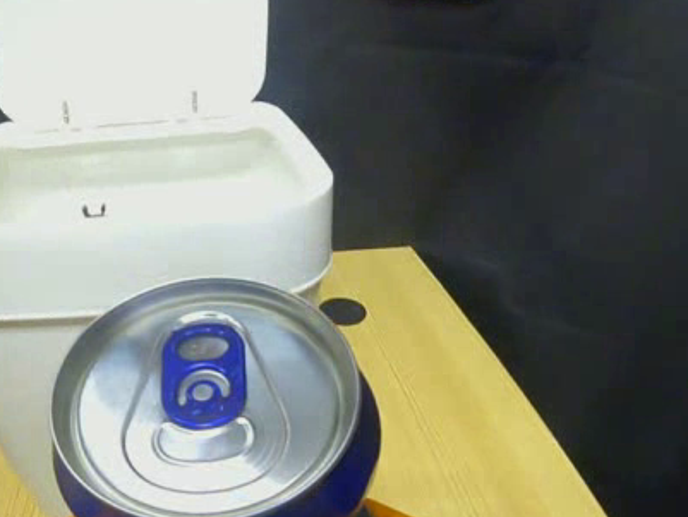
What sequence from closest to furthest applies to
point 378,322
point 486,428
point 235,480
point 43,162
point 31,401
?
point 235,480 < point 31,401 < point 43,162 < point 486,428 < point 378,322

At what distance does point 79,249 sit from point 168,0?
8.92 inches

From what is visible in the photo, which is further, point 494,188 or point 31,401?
point 494,188

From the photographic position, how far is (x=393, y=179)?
0.656 meters

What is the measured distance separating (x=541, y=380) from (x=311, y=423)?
76.6 cm

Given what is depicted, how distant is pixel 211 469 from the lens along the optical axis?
8.1 centimetres

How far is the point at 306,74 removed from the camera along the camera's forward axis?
20.82 inches

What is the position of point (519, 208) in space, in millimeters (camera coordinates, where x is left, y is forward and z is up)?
(-231, 691, 73)

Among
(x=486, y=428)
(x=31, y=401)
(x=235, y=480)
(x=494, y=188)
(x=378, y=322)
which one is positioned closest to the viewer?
(x=235, y=480)

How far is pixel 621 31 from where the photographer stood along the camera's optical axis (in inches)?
20.63

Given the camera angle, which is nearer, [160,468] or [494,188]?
[160,468]

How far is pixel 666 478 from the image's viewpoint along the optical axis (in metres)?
0.695

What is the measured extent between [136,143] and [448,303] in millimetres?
395

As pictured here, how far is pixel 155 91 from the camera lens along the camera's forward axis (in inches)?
13.44

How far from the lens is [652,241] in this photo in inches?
23.73

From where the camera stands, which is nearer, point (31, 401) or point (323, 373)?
point (323, 373)

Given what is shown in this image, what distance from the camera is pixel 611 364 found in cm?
69.3

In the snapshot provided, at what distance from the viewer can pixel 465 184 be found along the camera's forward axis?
0.685m

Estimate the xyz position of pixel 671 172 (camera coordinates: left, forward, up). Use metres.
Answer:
(-0.394, 0.559, 0.115)

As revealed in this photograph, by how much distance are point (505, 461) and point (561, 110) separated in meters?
0.445

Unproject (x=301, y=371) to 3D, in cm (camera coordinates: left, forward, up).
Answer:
(0.7, 9.4, -2.2)

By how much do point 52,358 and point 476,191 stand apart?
1.946 feet

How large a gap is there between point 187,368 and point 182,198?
31.9 centimetres
